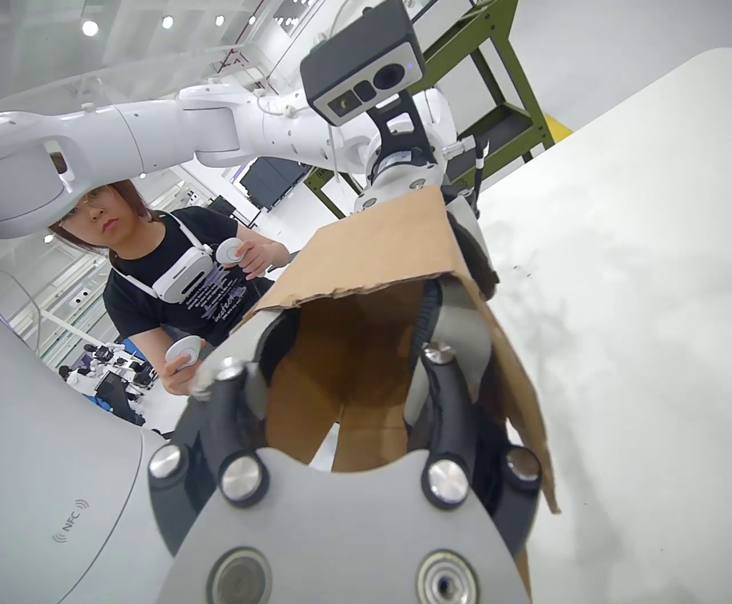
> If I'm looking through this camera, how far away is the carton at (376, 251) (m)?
0.105 metres
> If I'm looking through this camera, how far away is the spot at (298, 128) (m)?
0.327 metres
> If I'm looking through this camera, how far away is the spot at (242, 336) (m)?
0.095 metres
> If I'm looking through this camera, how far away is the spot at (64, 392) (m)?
0.287 metres
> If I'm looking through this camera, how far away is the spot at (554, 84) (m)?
1.635 metres
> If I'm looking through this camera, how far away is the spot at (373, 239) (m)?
0.114 metres
